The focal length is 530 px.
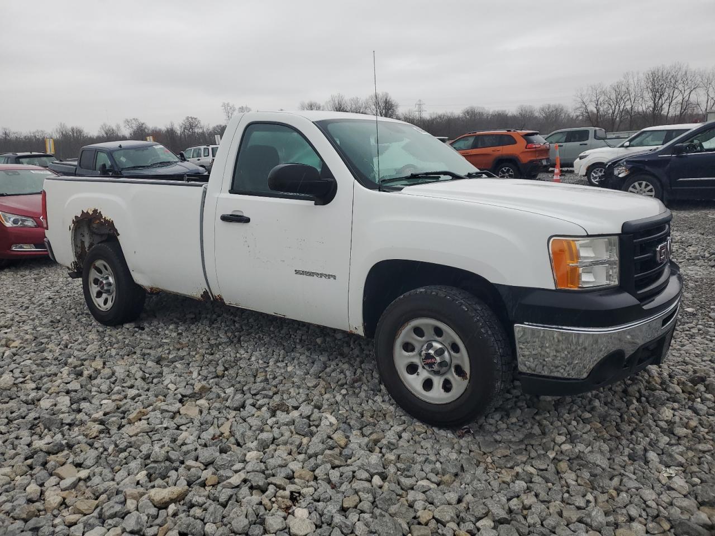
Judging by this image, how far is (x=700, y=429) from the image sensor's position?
3.08 metres

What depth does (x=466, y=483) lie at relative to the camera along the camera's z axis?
2.69 m

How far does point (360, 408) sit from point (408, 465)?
2.18 feet

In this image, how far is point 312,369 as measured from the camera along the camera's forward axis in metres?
3.96

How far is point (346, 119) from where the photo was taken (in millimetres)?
3918

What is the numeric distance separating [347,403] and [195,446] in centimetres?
99

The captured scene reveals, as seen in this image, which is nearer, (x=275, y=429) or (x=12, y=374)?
(x=275, y=429)

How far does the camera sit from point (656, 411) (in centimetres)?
328

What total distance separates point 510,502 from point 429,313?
3.34ft

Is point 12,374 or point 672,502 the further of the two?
point 12,374

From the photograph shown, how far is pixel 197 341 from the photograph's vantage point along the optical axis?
4.61m

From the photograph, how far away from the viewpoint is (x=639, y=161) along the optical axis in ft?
34.0

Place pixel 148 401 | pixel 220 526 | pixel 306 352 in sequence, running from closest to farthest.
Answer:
pixel 220 526 < pixel 148 401 < pixel 306 352

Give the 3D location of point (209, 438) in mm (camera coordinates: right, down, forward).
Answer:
(-876, 1005, 3115)

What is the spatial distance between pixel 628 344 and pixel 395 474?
4.51 ft

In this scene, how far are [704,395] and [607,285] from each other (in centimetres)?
147

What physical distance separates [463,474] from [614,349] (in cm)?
100

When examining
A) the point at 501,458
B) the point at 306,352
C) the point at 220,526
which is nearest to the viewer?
the point at 220,526

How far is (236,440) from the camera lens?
3.09 metres

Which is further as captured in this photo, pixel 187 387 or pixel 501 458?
pixel 187 387

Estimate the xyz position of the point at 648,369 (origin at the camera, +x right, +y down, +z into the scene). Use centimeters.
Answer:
(210, 73, 380)

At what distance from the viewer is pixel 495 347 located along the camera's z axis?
2771 millimetres

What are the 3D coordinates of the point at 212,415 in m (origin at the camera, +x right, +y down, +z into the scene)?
(-0.93, 0.94, 3.37)
